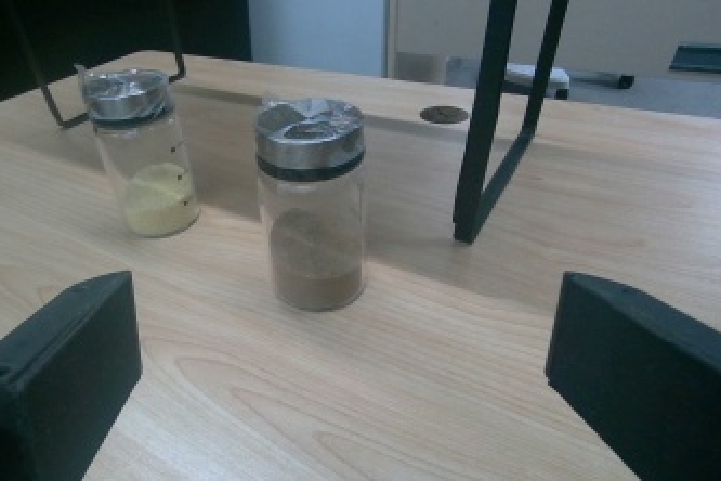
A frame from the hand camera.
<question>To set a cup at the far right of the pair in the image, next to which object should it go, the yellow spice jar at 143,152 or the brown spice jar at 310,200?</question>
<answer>the brown spice jar</answer>
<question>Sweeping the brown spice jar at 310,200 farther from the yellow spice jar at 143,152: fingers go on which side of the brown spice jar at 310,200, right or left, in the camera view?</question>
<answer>left</answer>
